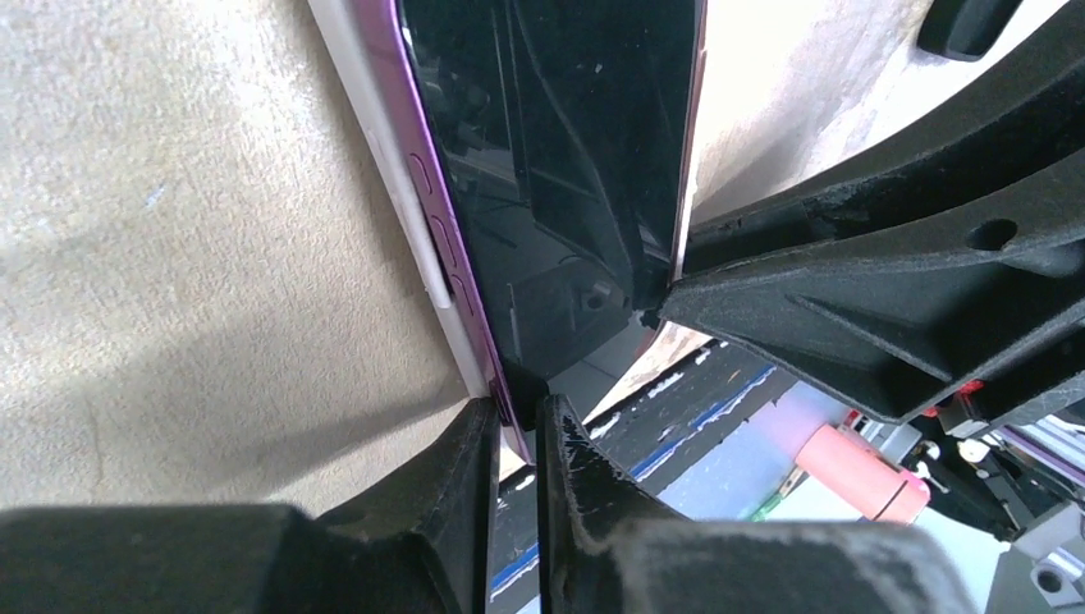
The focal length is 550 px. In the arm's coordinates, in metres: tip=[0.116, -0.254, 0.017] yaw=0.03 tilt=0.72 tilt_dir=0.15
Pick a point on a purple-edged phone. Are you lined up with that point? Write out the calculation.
Purple-edged phone: at (536, 90)
Going straight down, the gripper lands at: (493, 377)
Error right in the picture ~ 0.004 m
Error up in the picture ~ 0.085 m
Picture right, in the arm's axes = (cos(yaw), sin(yaw)) = (cos(0.03), sin(0.03)) = (1.000, 0.030)
Picture up, in the arm's axes = (-sin(yaw), cos(yaw)) = (-0.030, 1.000)
Move = error right * picture right + error up * picture up = 0.004 * (1.000, 0.030) + 0.085 * (-0.030, 1.000) = (0.001, 0.085) m
Goal = tip + move = (0.116, -0.254) + (0.001, 0.085) = (0.117, -0.169) m
Length of the move = sqrt(0.001**2 + 0.085**2) = 0.085 m
Lined up (within 0.02 m)? 0.085 >= 0.02, so no
